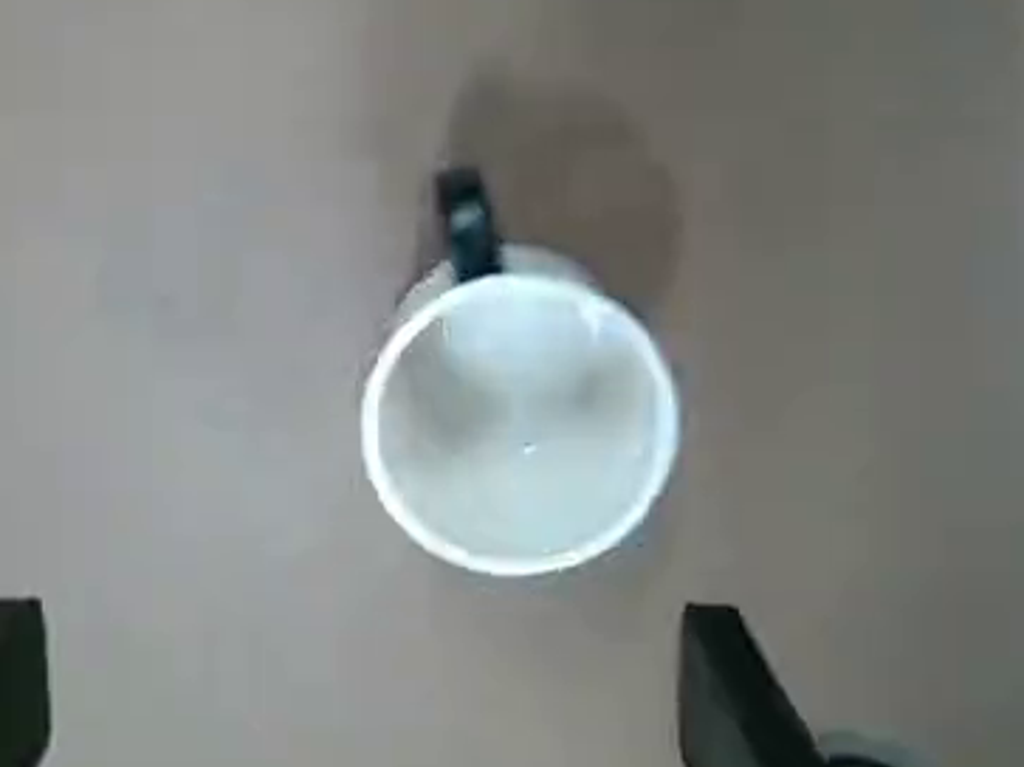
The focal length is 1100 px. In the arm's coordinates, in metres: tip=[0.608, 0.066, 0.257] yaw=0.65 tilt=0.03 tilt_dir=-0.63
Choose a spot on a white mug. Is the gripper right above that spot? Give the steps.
White mug: pixel (520, 404)
Going straight down, the gripper lands at: (404, 347)
Gap right in the picture ≈ 0.041 m
Gap up in the picture ≈ -0.044 m
Picture right, in the arm's axes = (cos(yaw), sin(yaw)) = (cos(0.65), sin(0.65)) = (0.796, 0.605)
Picture up, in the arm's axes = (-sin(yaw), cos(yaw)) = (-0.605, 0.796)
Move = gap right × picture right + gap up × picture up = 0.041 × (0.796, 0.605) + (-0.044) × (-0.605, 0.796) = (0.059, -0.010) m
Goal = tip + move = (0.608, 0.066) + (0.059, -0.010) = (0.667, 0.056) m
Distance to move = √(0.059² + (-0.010)²) = 0.060 m
Lined up (within 0.02 m)? 0.060 ≥ 0.02, so no
